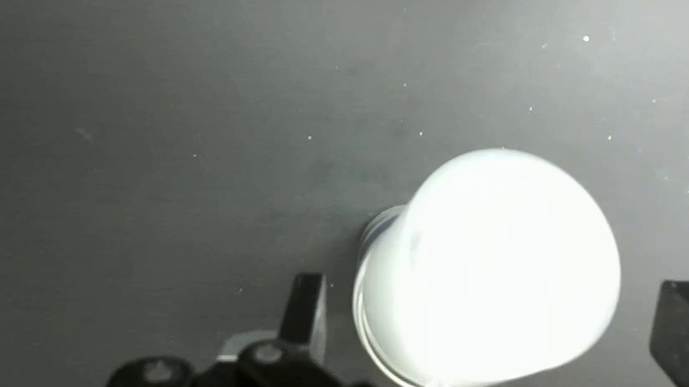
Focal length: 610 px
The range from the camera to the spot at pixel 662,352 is 5.9 inches.
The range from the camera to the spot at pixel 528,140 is 14.3 inches.
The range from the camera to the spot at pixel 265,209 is 14.5 inches.
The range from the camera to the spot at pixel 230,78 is 14.4 inches.
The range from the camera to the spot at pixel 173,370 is 4.2 inches.
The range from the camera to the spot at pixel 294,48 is 14.4 inches.
